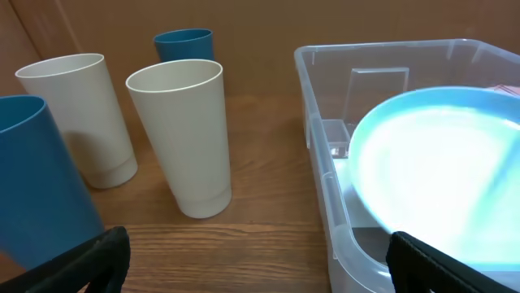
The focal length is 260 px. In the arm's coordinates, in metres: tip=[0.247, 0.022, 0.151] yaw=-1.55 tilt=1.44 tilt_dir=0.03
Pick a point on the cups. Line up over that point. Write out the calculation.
Cups: at (183, 139)
Spot straight below the gripper: below the image
Error right in the image ≈ -0.074 m
Error up in the image ≈ 0.145 m
Image right, in the arm's axes = (cos(yaw), sin(yaw)) = (cos(-1.55), sin(-1.55)) = (0.021, -1.000)
Image up, in the arm's axes = (-sin(yaw), cos(yaw)) = (1.000, 0.021)
Move = error right · image right + error up · image up = -0.074 · (0.021, -1.000) + 0.145 · (1.000, 0.021) = (0.143, 0.077) m
Target = tip + move = (0.247, 0.022) + (0.143, 0.077) = (0.390, 0.099) m
Length of the move = √(0.143² + 0.077²) = 0.162 m
Already lined up (within 0.02 m)? 0.162 ≥ 0.02, so no
